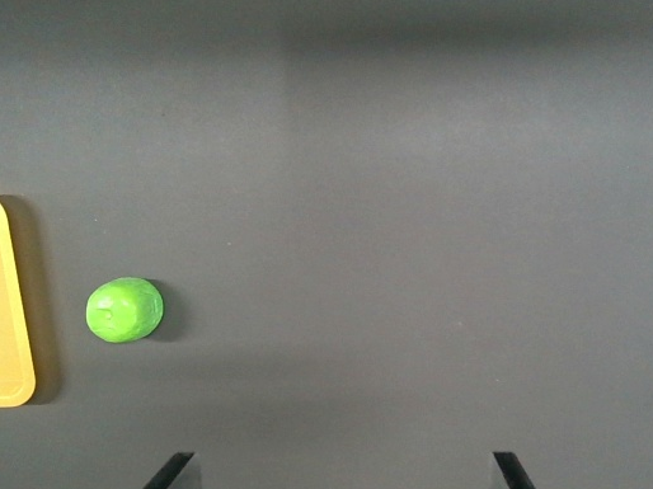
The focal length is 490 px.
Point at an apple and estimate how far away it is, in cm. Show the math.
Pixel: (125, 309)
Edge pixels: (116, 278), (132, 340)
Size in pixels = sqrt((132 - 116)^2 + (340 - 278)^2) = 64 px
True size: about 7.4 cm
Depth = focal length * true size / size in pixels = 490 * 7.4 / 64 = 56.7 cm
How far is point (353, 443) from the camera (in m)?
0.63
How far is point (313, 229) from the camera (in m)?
0.59
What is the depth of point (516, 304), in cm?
59.5
